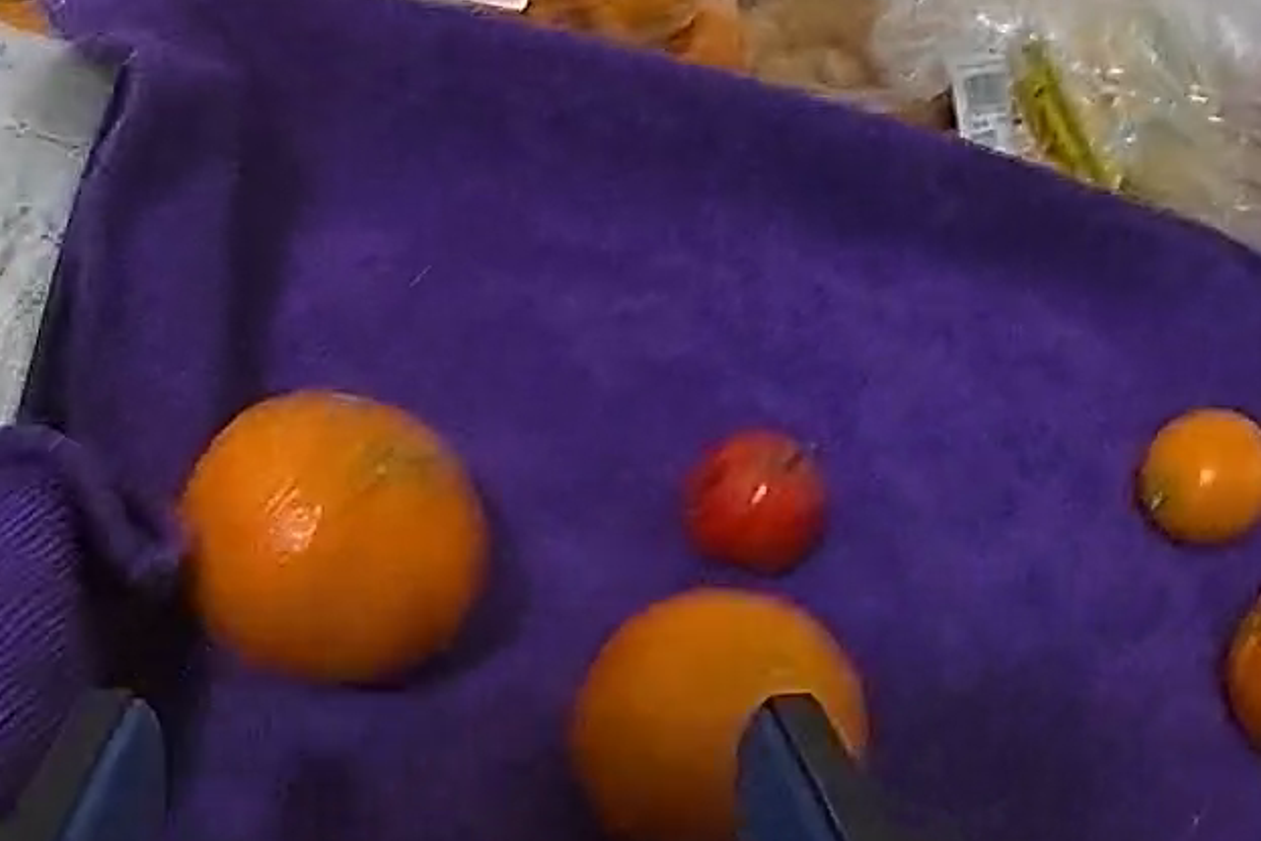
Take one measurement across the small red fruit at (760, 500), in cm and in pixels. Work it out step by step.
Real span ≈ 2.5 cm
Endpoints: (688, 482), (824, 516)
Span in the image = √((824 - 688)² + (516 - 482)²) = 140 px
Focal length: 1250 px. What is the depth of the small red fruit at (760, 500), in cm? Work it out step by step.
Distance from the camera = focal length × real span / span in the image = 1250 × 2.5 / 140 = 22.3 cm
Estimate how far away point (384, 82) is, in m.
0.26
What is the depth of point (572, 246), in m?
0.27
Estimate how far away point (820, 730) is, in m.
0.10
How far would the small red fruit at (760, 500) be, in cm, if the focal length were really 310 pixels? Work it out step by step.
Distance from the camera = focal length × real span / span in the image = 310 × 2.5 / 140 = 5.5 cm
